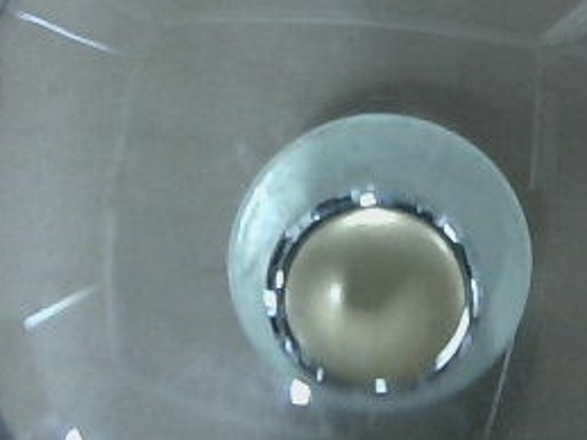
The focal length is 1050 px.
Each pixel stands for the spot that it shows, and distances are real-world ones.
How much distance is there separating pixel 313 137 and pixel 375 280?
42mm

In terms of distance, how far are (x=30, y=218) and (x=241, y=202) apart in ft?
0.178

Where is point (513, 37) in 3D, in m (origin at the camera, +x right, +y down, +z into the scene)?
(0.056, -0.046, 0.260)

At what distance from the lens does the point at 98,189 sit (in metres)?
0.281

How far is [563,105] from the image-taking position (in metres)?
0.263

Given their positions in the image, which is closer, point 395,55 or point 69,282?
point 395,55

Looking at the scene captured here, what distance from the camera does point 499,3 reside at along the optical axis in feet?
0.847

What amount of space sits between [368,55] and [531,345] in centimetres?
8.8

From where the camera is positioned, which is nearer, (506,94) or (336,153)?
(336,153)

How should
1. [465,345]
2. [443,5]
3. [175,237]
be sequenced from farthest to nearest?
[175,237] → [443,5] → [465,345]

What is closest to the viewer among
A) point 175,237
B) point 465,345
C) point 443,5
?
point 465,345

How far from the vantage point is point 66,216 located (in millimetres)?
284

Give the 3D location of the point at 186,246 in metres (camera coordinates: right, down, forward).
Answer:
(-0.027, 0.006, 0.282)

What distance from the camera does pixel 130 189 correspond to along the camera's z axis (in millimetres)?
280

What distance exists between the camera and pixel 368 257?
21.0 cm

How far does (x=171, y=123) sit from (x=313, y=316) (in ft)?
0.272

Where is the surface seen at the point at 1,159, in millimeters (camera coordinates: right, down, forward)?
(-74, -16, 282)

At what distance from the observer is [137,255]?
11.18 inches

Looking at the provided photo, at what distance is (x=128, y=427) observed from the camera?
29.5 centimetres

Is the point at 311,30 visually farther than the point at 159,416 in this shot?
No

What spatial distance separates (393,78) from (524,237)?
0.184 ft

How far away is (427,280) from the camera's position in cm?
21.0

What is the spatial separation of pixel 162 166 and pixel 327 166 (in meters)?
0.064
